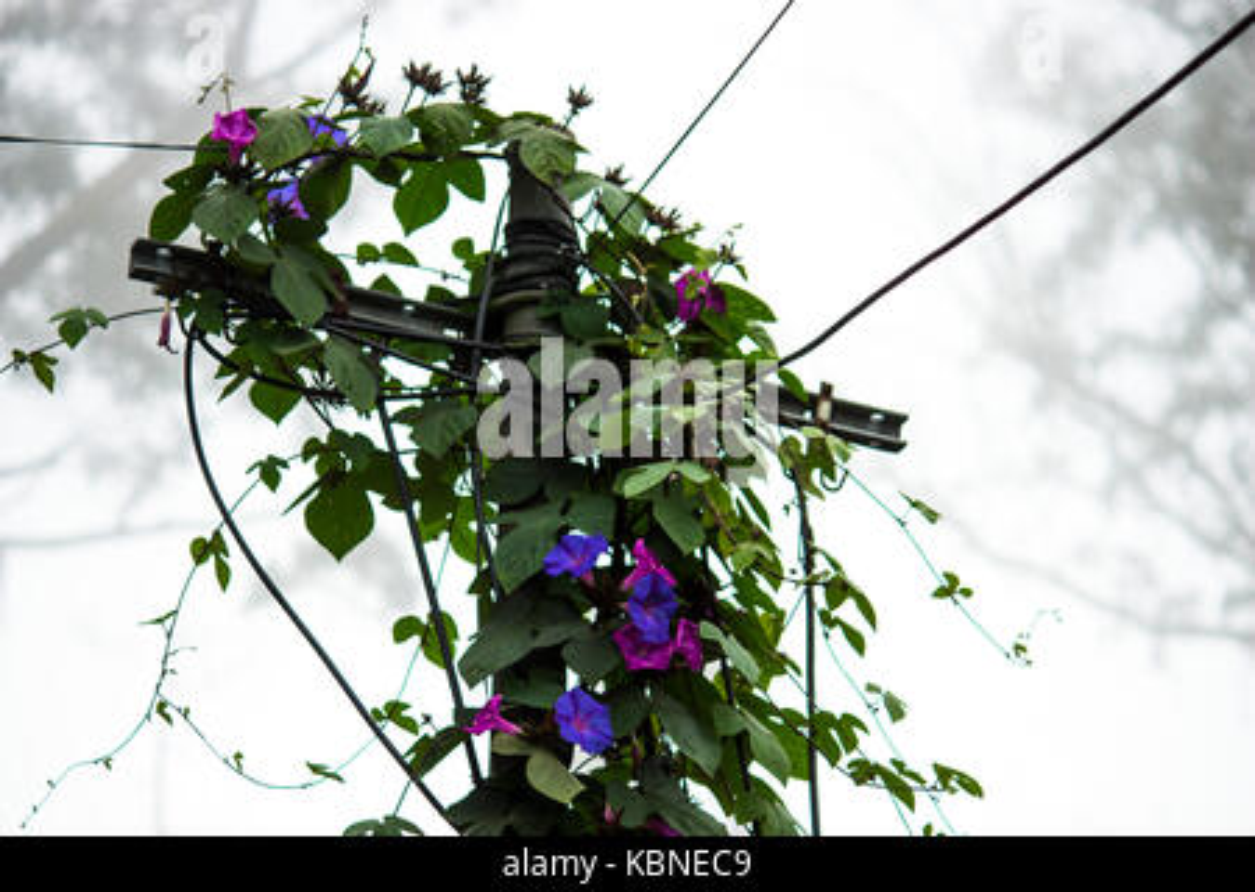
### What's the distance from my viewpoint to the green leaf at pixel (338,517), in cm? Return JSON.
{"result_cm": 242.7}

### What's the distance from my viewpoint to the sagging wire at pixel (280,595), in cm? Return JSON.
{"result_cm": 221.2}

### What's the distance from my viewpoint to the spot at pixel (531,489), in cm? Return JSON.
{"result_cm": 223.7}

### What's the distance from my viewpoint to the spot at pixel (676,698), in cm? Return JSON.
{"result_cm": 216.8}

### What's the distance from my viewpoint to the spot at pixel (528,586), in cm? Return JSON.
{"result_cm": 218.4}

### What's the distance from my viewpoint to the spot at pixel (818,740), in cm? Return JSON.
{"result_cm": 241.6}

